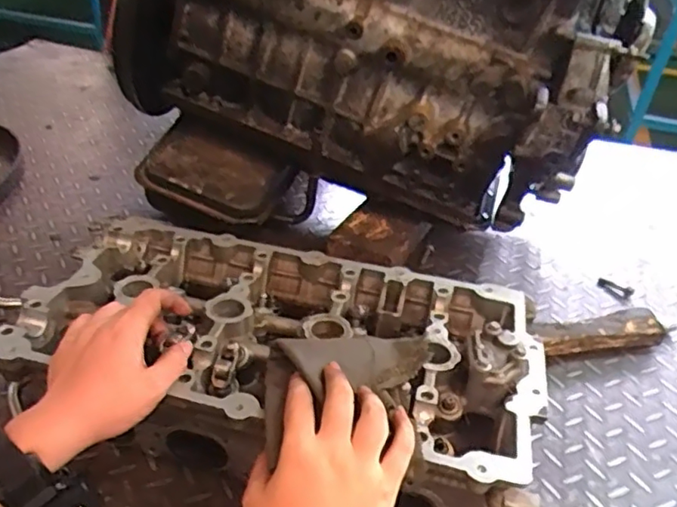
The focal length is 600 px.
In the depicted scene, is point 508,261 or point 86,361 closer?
point 86,361

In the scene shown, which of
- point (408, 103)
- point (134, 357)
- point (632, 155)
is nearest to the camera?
point (134, 357)

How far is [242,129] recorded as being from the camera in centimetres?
79.6

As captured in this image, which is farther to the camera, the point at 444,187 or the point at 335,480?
the point at 444,187

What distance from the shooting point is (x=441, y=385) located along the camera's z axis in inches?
19.38

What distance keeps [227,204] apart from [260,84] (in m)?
0.16

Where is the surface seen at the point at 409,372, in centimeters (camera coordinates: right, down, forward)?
(5.6, 9.5, 47.8)

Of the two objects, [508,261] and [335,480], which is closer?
[335,480]

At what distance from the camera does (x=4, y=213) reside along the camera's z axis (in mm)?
798

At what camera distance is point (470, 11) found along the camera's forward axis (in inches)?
26.25

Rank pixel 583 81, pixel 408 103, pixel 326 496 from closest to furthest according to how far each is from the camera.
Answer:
1. pixel 326 496
2. pixel 583 81
3. pixel 408 103

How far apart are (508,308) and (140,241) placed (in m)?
0.37

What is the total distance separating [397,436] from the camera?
410 mm

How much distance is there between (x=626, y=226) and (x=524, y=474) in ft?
2.05

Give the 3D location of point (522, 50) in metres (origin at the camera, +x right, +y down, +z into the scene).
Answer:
(0.196, -0.217, 0.683)

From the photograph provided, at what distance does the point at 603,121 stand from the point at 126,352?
1.631ft

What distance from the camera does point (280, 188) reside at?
830 mm

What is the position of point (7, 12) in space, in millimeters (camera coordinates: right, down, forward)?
(-1179, -858, 2119)

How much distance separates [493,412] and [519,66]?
0.40 meters

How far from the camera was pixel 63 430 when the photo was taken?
0.38 metres

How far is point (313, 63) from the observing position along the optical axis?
28.61 inches

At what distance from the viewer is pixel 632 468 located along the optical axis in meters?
0.58

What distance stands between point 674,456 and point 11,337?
616mm
